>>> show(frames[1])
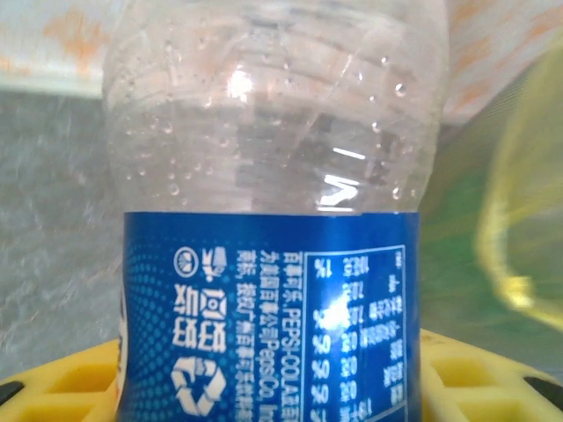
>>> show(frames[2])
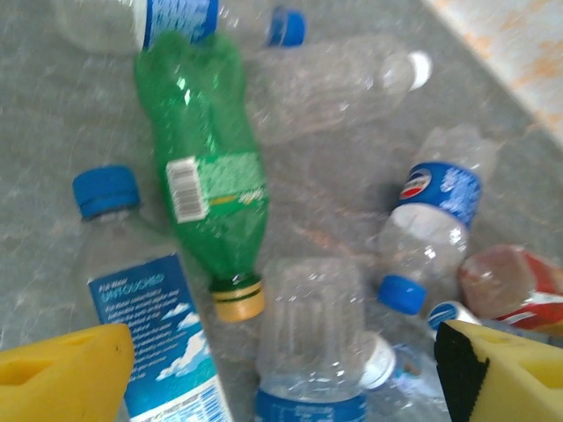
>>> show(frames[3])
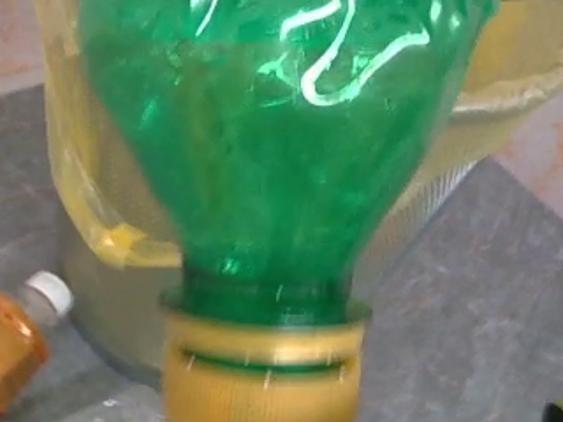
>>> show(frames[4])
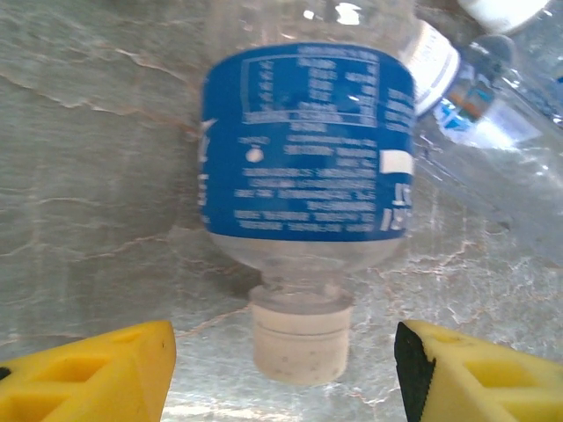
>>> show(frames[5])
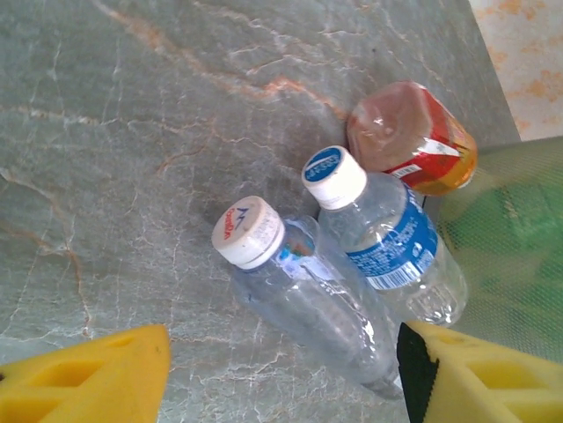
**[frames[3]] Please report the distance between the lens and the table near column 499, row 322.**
0.576 m

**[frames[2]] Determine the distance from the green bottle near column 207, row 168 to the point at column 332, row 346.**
0.116 m

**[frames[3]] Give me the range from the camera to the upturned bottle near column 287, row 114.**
0.094 m

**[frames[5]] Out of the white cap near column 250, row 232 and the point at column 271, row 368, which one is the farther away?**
the point at column 271, row 368

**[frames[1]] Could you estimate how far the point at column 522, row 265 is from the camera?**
0.208 m

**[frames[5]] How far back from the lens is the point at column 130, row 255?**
0.157 m

